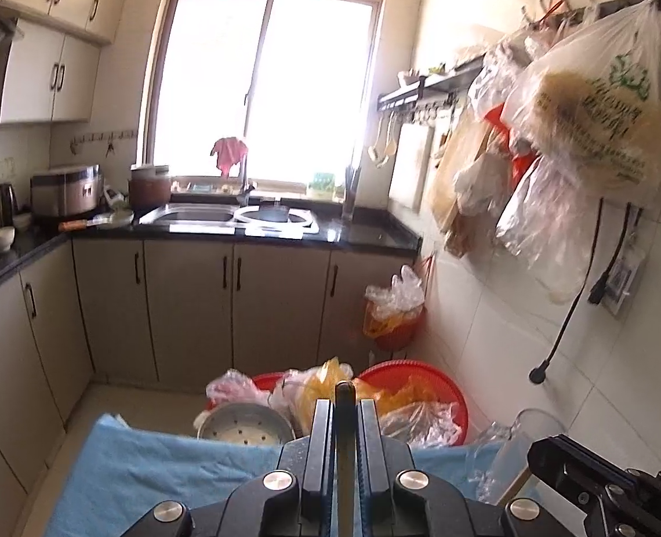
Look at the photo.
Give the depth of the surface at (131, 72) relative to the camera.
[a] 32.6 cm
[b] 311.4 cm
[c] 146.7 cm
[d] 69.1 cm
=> c
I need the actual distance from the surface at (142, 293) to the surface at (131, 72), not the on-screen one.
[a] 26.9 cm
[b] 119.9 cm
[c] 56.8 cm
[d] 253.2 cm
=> b
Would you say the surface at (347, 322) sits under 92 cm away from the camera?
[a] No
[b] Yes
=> a
